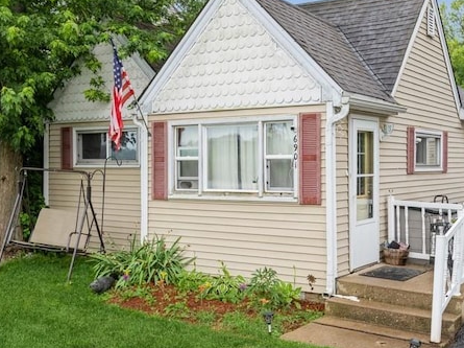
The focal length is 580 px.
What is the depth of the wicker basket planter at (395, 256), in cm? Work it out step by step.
Edge pixels: (383, 256), (408, 256)
Physical size ≈ 37.3 cm
Size in the image = 408 - 383 = 25 px
Distance = focal length × physical size / size in the image = 580 × 37.3 / 25 = 865.4 cm
